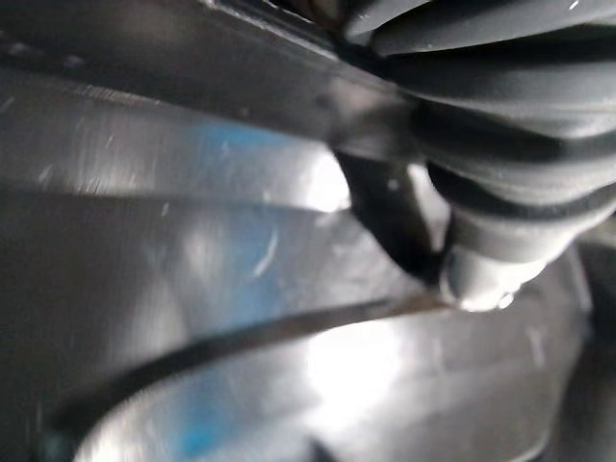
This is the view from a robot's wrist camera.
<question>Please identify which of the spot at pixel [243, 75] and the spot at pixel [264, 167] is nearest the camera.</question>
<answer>the spot at pixel [243, 75]</answer>
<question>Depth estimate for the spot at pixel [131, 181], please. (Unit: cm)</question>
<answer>approx. 9.0 centimetres</answer>
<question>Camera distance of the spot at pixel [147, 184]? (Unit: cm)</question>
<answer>approx. 9.2 centimetres</answer>
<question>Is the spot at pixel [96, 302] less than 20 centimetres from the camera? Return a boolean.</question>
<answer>true</answer>
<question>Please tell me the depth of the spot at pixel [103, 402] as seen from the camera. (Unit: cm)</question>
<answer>approx. 8.4 centimetres</answer>
